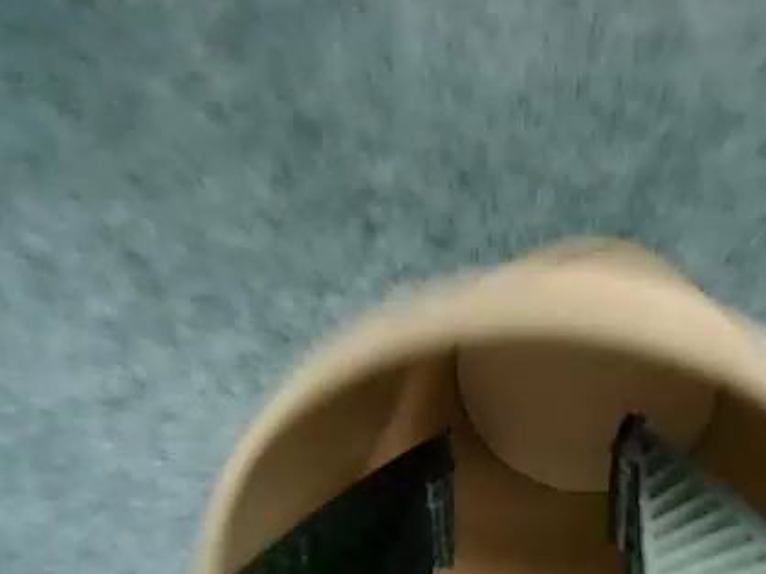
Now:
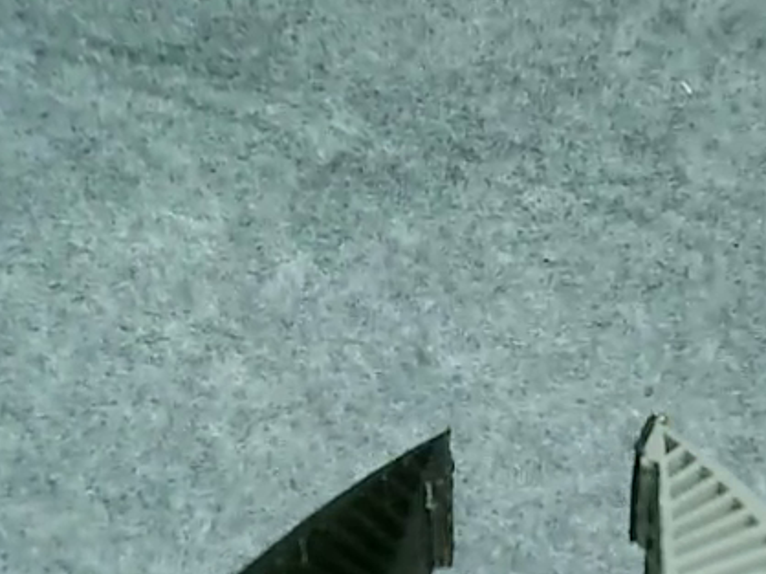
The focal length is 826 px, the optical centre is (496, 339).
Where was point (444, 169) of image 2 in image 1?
out of view
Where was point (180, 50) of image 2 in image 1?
out of view
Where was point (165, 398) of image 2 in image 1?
out of view
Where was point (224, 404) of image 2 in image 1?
out of view
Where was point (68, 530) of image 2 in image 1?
out of view
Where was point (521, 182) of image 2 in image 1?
out of view
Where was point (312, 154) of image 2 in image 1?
out of view
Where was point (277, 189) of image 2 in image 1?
out of view
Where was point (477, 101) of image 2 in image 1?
out of view
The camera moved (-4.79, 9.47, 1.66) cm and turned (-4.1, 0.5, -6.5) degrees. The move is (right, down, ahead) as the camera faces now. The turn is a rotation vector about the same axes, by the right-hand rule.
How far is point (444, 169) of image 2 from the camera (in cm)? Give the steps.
Match in image 1: out of view, so can't triangulate
Depth by eye ≈ 16.9 cm
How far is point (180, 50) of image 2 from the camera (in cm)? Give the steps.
Match in image 1: out of view, so can't triangulate
Depth by eye ≈ 16.6 cm
